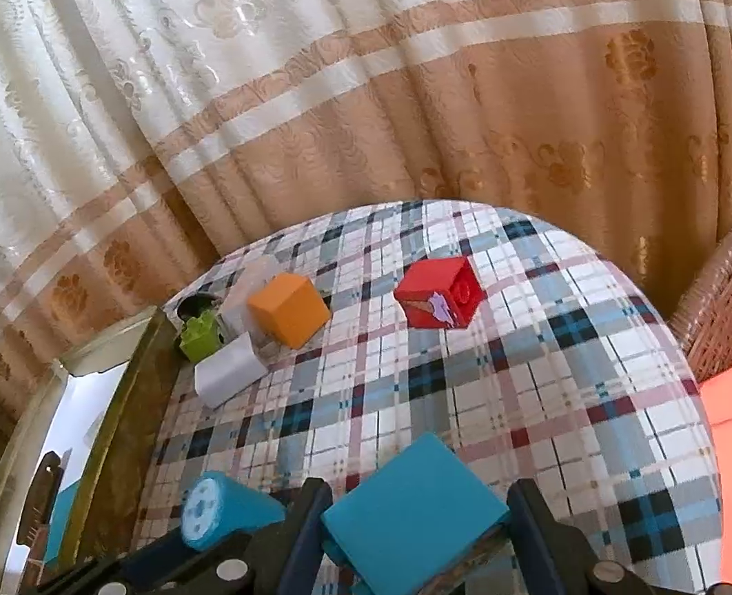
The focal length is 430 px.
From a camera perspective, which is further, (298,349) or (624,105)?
(624,105)

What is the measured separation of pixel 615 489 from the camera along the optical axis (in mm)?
125

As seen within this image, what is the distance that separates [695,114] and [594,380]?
459 mm

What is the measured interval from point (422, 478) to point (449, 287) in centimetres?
14.6

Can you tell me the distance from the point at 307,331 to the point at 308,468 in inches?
4.48

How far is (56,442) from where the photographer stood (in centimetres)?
34.3

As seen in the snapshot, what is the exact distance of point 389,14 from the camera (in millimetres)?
396

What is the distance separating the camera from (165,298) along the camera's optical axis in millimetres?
648

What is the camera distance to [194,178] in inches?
20.07

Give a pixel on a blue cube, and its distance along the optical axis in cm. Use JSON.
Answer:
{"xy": [413, 525], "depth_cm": 8.6}

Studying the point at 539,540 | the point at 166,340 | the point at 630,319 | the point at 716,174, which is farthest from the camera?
the point at 716,174

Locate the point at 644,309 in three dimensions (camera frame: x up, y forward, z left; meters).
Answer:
(0.000, 0.186, -0.143)

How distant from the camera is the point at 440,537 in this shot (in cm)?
8.2

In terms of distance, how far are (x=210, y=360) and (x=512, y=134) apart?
0.46 m

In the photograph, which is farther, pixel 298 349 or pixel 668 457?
pixel 298 349

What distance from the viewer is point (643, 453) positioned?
0.426 feet

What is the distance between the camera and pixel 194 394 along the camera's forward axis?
31.8 centimetres

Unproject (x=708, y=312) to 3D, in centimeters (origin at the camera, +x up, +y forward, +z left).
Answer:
(0.1, 20.9, -21.9)
